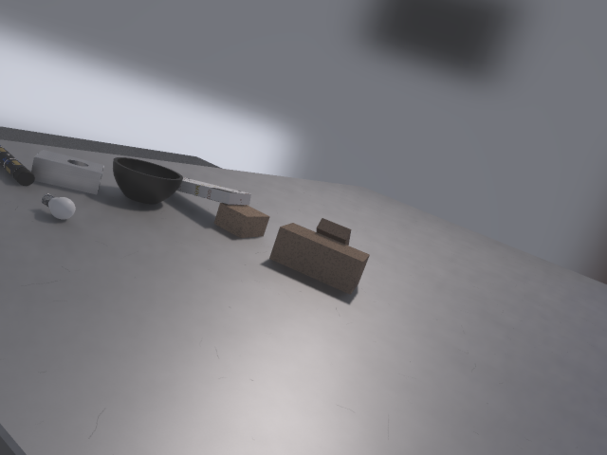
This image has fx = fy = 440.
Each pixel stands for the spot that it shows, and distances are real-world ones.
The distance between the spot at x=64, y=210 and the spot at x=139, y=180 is 13.5 cm.
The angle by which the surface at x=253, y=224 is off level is 90°.
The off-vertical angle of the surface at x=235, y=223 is 0°.
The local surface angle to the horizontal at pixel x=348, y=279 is 90°.
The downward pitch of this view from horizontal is 13°.
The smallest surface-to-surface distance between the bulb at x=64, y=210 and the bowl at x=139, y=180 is 11.3 cm.
